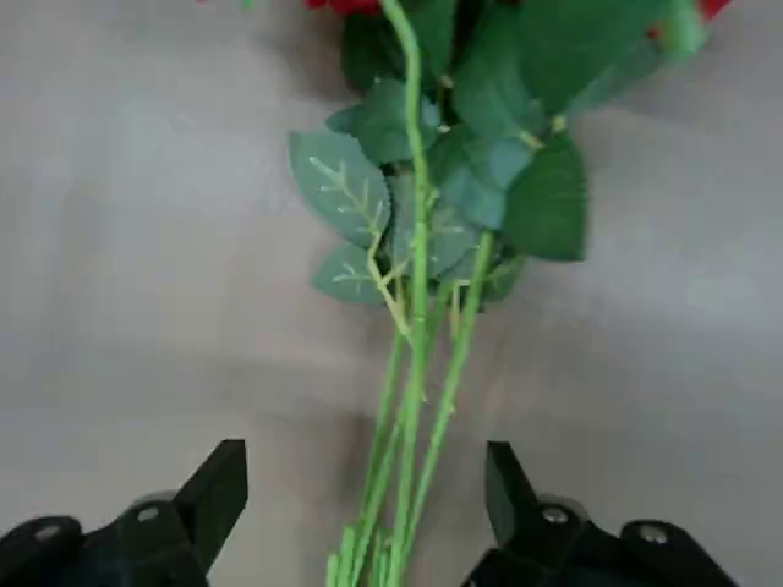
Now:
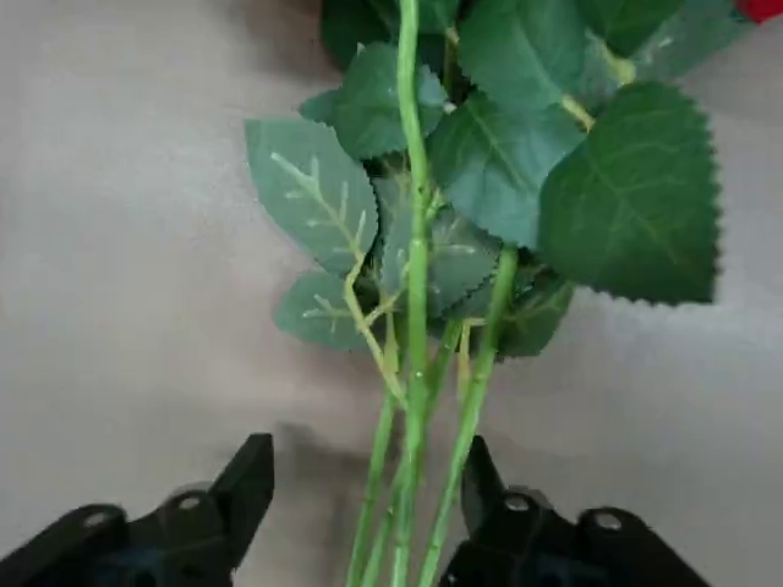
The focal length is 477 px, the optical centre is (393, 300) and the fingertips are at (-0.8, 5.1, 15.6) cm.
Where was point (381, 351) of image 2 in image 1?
[394, 303]
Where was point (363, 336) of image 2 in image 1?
[381, 293]
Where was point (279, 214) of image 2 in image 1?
[315, 203]
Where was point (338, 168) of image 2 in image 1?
[360, 169]
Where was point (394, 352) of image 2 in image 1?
[402, 306]
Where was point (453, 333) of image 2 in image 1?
[446, 290]
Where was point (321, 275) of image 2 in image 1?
[348, 248]
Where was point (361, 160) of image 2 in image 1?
[378, 164]
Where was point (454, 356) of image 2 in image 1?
[447, 307]
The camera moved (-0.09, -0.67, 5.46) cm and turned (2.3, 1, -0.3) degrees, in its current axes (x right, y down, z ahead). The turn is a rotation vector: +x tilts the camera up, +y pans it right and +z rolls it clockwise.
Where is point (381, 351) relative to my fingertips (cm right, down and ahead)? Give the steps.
Match in image 1: (394, 303)
Lens distortion: small
Without the rotation = (394, 303) rotated by (-2.3, -1, 0.3) degrees = (386, 322)
Parallax in y = 322 - 351 = -29 px
Pixels from centre = 322 - 300 = 22 px
Depth = (focal length · move down - pixels from centre · move ahead) / parallax = (477 · (-0.67) - 22 · 5.46) / (-29) = (-319.59 - 120.12) / (-29) = -439.71 / (-29) = 15.2 cm
Right of the camera = (x - centre x) · depth / focal length = (381 - 393) · 15.2 / 477 = -0.4 cm
Down from the camera = (y - centre y) · depth / focal length = (351 - 300) · 15.2 / 477 = 1.6 cm
From the fingertips = (right, down, depth) - fingertips = (-0.4, 1.6, 15.2) - (-0.8, 5.1, 15.6) = (0.4, -3.5, -0.4) cm
If I closed now, would that point be between the fingertips? no
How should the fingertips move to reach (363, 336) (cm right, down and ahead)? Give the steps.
Match in image 1: (381, 293)
Lens distortion: small
Without the rotation = (381, 293) rotated by (-2.3, -1, 0.3) degrees = (373, 312)
Parallax in y = 312 - 336 = -24 px
Pixels from centre = 312 - 300 = 12 px
Depth = (focal length · move down - pixels from centre · move ahead) / parallax = (477 · (-0.67) - 12 · 5.46) / (-24) = (-319.59 - 65.52) / (-24) = -385.11 / (-24) = 16.0 cm
Right of the camera = (x - centre x) · depth / focal length = (363 - 393) · 16.0 / 477 = -1.0 cm
Down from the camera = (y - centre y) · depth / focal length = (336 - 300) · 16.0 / 477 = 1.2 cm
From the fingertips = (right, down, depth) - fingertips = (-1.0, 1.2, 16.0) - (-0.8, 5.1, 15.6) = (-0.2, -3.9, 0.4) cm
If I closed now, would that point be between the fingertips? no
